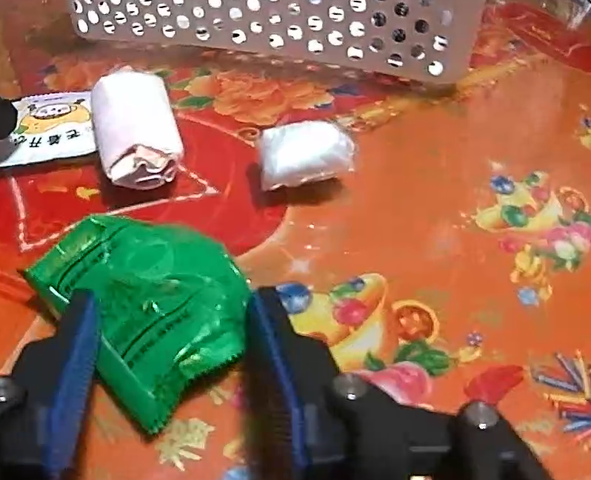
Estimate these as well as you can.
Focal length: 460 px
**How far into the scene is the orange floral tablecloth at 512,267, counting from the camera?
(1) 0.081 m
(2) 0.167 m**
2

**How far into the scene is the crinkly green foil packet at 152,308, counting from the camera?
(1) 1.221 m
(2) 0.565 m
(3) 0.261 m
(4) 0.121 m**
4

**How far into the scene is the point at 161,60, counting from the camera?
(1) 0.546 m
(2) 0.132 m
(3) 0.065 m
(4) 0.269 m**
4

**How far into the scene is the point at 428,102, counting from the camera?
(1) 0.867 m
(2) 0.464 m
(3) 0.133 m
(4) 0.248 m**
4

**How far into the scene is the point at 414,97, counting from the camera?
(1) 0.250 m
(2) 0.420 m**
1

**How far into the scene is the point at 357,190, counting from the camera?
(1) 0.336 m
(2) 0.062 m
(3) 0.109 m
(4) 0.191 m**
4

